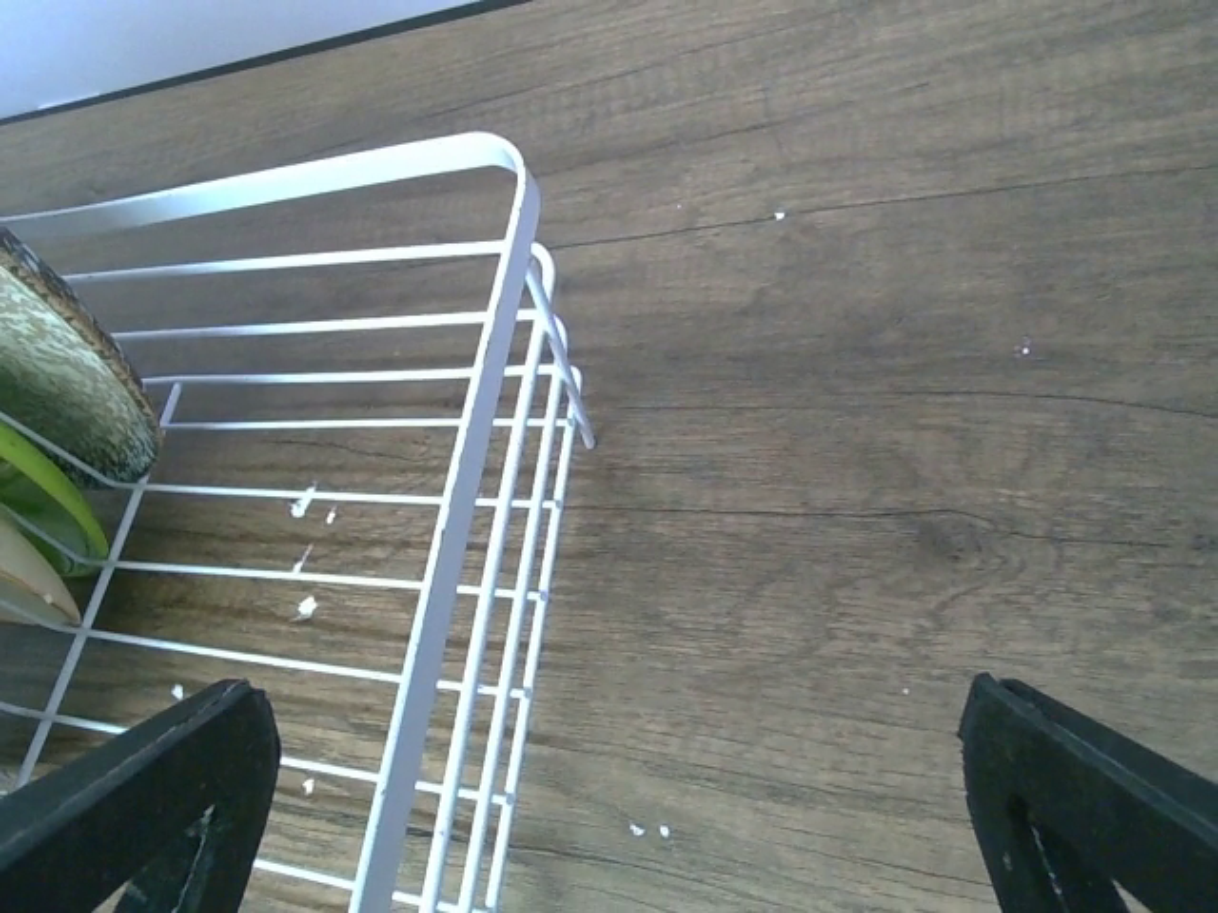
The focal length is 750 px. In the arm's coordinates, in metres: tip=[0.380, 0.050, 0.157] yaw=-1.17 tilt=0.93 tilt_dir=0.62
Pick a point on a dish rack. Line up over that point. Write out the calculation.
Dish rack: pixel (383, 847)
Where the gripper would land: (754, 781)
Error right in the picture ≈ -0.052 m
Error up in the picture ≈ -0.015 m
Picture right, in the arm's axes = (cos(yaw), sin(yaw)) = (cos(-1.17), sin(-1.17)) = (0.390, -0.921)
Picture up, in the arm's axes = (-sin(yaw), cos(yaw)) = (0.921, 0.390)
Move = error right × picture right + error up × picture up = -0.052 × (0.390, -0.921) + (-0.015) × (0.921, 0.390) = (-0.034, 0.042) m
Goal = tip + move = (0.380, 0.050) + (-0.034, 0.042) = (0.346, 0.092) m
Length of the move = √((-0.034)² + 0.042²) = 0.054 m
Lined up before moving (within 0.02 m)? 0.054 ≥ 0.02, so no
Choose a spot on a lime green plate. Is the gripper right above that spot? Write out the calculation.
Lime green plate: pixel (35, 489)
Where the gripper would land: (754, 781)
Error right in the picture ≈ -0.240 m
Error up in the picture ≈ 0.095 m
Picture right, in the arm's axes = (cos(yaw), sin(yaw)) = (cos(-1.17), sin(-1.17)) = (0.390, -0.921)
Picture up, in the arm's axes = (-sin(yaw), cos(yaw)) = (0.921, 0.390)
Move = error right × picture right + error up × picture up = -0.240 × (0.390, -0.921) + 0.095 × (0.921, 0.390) = (-0.006, 0.258) m
Goal = tip + move = (0.380, 0.050) + (-0.006, 0.258) = (0.374, 0.308) m
Length of the move = √((-0.006)² + 0.258²) = 0.258 m
Lined up (within 0.02 m)? 0.258 ≥ 0.02, so no
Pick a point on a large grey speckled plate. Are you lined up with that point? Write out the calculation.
Large grey speckled plate: pixel (69, 385)
Where the gripper would land: (754, 781)
Error right in the picture ≈ -0.232 m
Error up in the picture ≈ 0.134 m
Picture right, in the arm's axes = (cos(yaw), sin(yaw)) = (cos(-1.17), sin(-1.17)) = (0.390, -0.921)
Picture up, in the arm's axes = (-sin(yaw), cos(yaw)) = (0.921, 0.390)
Move = error right × picture right + error up × picture up = -0.232 × (0.390, -0.921) + 0.134 × (0.921, 0.390) = (0.033, 0.266) m
Goal = tip + move = (0.380, 0.050) + (0.033, 0.266) = (0.413, 0.316) m
Length of the move = √(0.033² + 0.266²) = 0.268 m
Lined up (within 0.02 m)? 0.268 ≥ 0.02, so no
